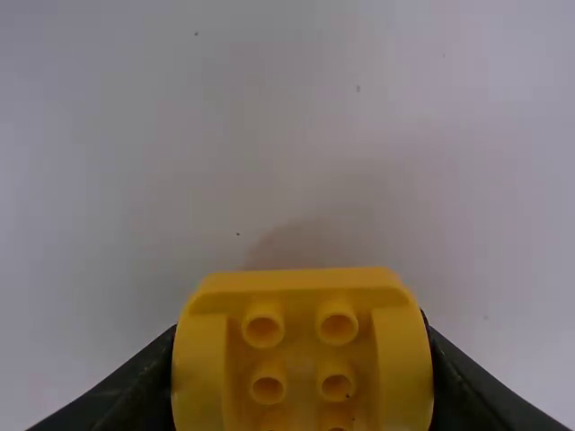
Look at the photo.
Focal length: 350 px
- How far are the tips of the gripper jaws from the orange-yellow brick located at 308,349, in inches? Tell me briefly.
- Right now, the orange-yellow brick located at 308,349 is 0.6 in from the gripper tips.
